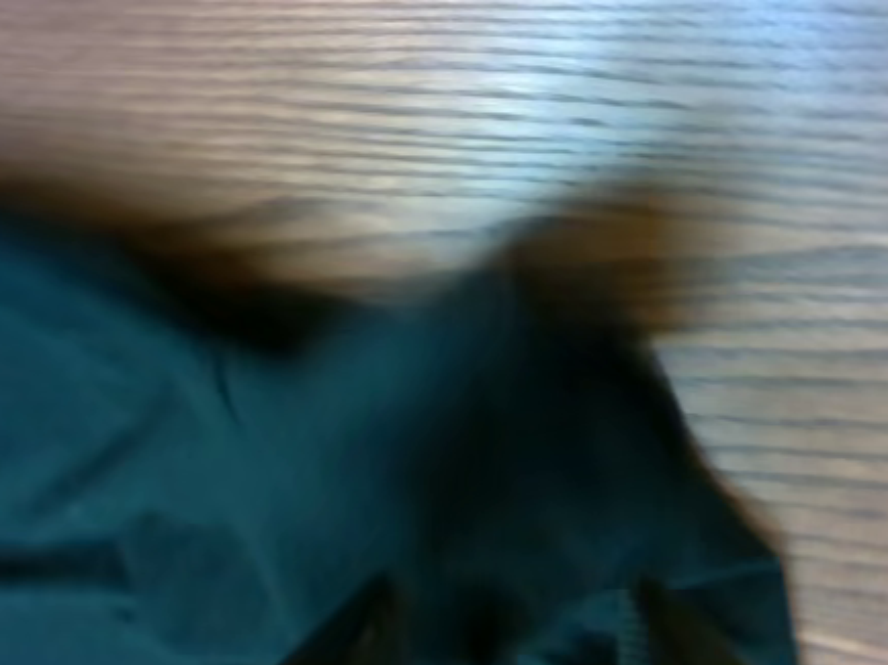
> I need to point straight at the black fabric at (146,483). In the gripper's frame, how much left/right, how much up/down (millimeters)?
142 mm to the left, 77 mm down
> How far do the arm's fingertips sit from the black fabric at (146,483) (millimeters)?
214 mm
